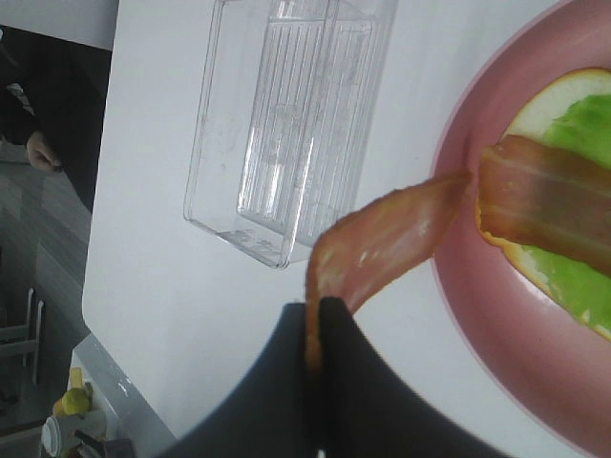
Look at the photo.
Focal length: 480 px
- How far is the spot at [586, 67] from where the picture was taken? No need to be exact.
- approx. 22 centimeters
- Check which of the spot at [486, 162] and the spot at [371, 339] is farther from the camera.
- the spot at [371, 339]
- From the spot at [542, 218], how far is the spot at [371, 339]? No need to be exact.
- approx. 15 centimeters
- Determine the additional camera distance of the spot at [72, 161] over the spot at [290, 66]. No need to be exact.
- approx. 73 centimeters
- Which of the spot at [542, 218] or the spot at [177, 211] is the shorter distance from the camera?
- the spot at [542, 218]
